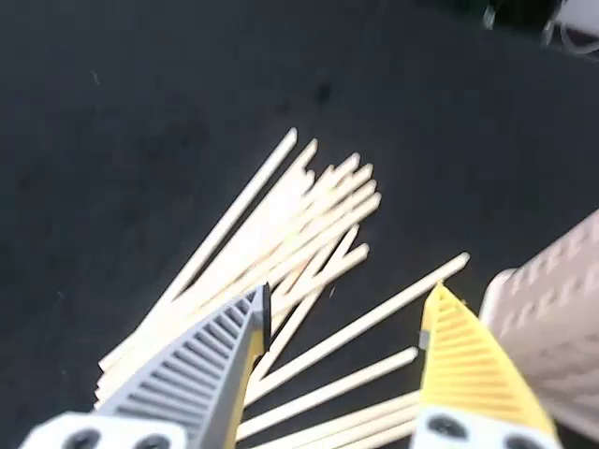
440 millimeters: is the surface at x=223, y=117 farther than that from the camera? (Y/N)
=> N
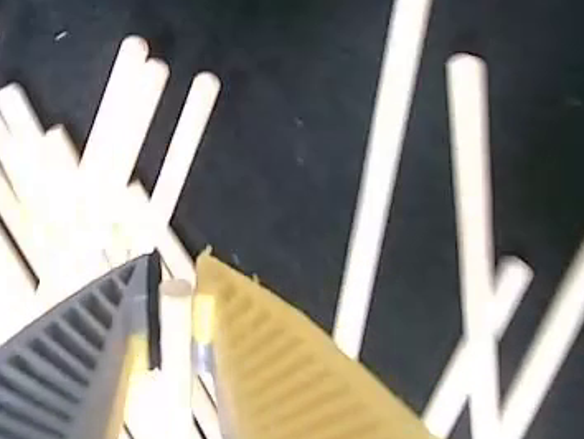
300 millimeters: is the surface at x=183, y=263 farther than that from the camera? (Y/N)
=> N
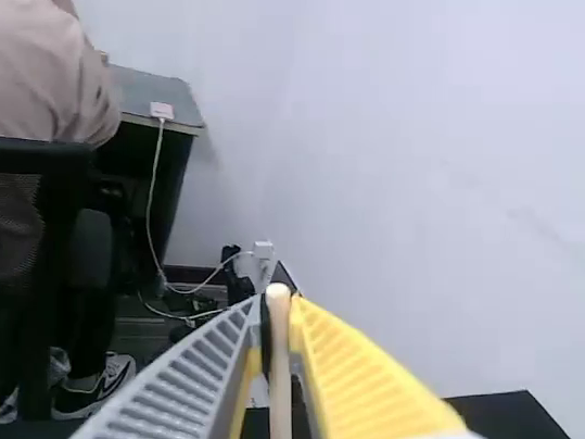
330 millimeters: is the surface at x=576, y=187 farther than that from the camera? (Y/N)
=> Y
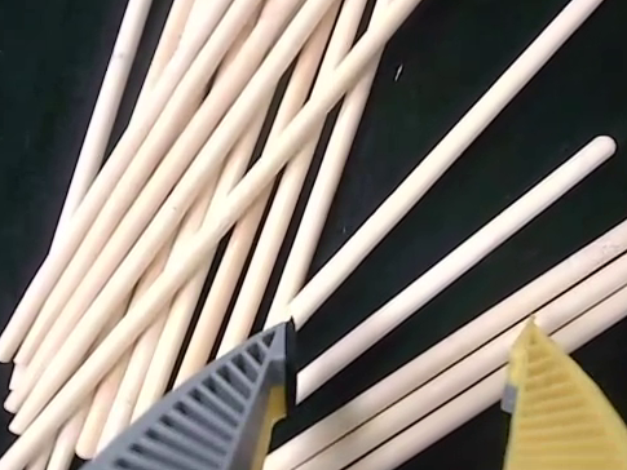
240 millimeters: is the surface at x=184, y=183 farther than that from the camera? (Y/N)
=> N
